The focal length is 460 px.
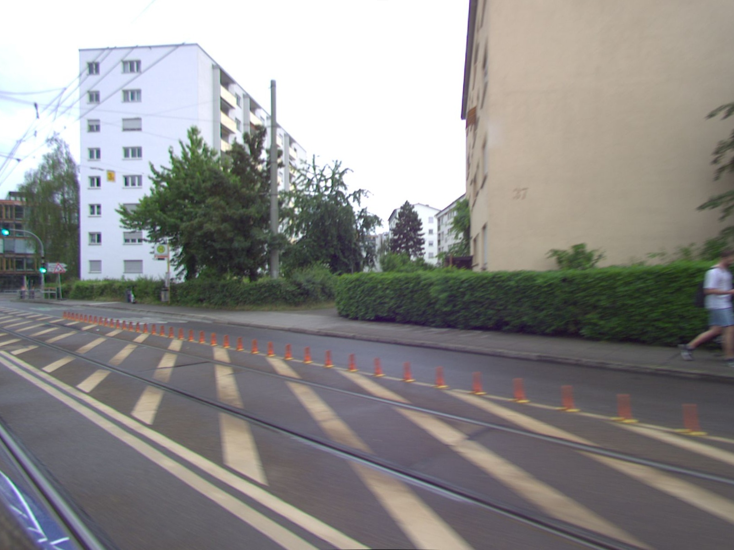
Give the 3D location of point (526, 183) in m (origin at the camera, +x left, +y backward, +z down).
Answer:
(-4.53, -12.79, -2.53)

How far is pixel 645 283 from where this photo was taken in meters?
9.24

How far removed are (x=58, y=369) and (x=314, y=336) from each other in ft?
21.5

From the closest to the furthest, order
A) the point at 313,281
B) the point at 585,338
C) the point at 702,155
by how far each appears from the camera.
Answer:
the point at 585,338 < the point at 702,155 < the point at 313,281

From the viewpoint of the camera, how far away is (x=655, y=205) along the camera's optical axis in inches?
480

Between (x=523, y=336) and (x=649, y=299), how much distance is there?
291cm

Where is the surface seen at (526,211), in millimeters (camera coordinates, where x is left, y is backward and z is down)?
(-4540, -12813, -1735)

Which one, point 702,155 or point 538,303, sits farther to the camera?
point 702,155

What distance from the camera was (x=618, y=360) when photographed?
794cm

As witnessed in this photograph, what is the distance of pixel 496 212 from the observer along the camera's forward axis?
42.5 feet

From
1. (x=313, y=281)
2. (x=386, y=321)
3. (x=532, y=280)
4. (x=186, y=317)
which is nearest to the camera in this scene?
(x=532, y=280)

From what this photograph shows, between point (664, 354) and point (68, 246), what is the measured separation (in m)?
56.0

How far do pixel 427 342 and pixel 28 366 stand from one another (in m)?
7.89

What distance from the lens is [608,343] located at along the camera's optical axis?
384 inches

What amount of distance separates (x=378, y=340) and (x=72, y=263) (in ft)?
167

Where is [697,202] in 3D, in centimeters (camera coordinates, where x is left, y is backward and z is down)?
(-895, -1200, -191)

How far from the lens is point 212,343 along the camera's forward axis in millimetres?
11731

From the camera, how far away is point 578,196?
12.5 meters

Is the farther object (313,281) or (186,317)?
(313,281)

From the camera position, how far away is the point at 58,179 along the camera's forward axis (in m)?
49.3

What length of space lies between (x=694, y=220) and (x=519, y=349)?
6.95m

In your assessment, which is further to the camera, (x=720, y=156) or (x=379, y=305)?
(x=379, y=305)

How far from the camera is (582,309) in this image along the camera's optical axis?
33.8 feet
